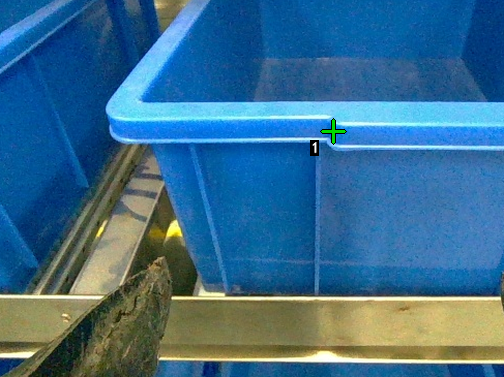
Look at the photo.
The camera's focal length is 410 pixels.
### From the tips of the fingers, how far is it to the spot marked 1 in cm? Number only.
10.2

